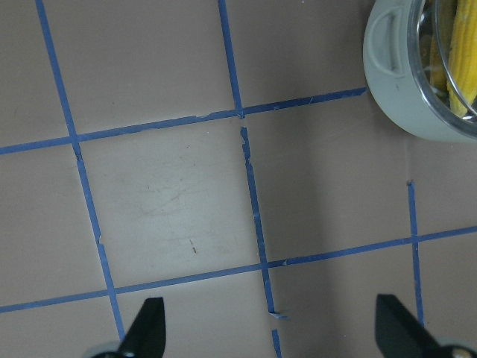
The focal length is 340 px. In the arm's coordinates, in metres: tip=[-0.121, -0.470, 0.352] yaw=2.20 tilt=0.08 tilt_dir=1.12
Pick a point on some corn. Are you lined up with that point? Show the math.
Corn: at (463, 59)
Going straight down, the gripper lands at: (239, 177)
Gap right in the picture: about 0.271 m
Gap up in the picture: about 0.153 m
Picture right, in the arm's axes = (cos(yaw), sin(yaw)) = (cos(2.20), sin(2.20)) = (-0.589, 0.808)
Picture up, in the arm's axes = (-sin(yaw), cos(yaw)) = (-0.808, -0.589)
Move = gap right * picture right + gap up * picture up = 0.271 * (-0.589, 0.808) + 0.153 * (-0.808, -0.589) = (-0.283, 0.129) m
Goal = tip + move = (-0.121, -0.470) + (-0.283, 0.129) = (-0.404, -0.341) m
Distance to move = sqrt((-0.283)^2 + 0.129^2) = 0.311 m
Lined up (within 0.02 m)? 0.311 >= 0.02, so no
